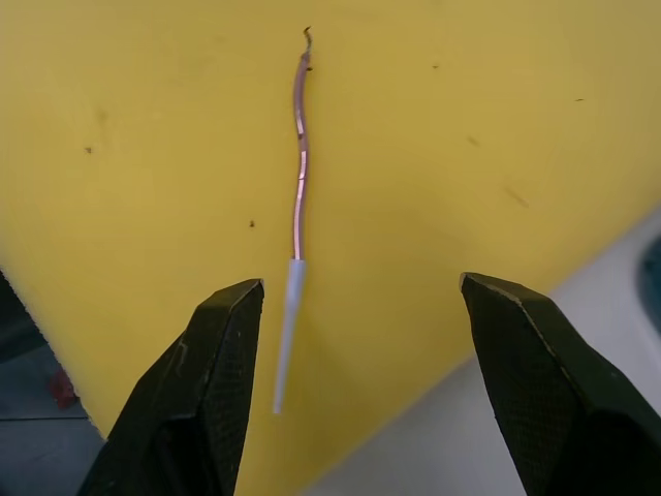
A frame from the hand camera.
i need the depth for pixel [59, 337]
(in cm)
11.8 cm

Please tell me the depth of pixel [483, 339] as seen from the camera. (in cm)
9.2 cm

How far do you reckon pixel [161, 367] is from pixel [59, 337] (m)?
0.075 m

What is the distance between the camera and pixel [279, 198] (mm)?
131 mm

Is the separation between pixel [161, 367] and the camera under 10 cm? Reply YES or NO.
YES

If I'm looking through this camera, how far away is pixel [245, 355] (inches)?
3.3 in

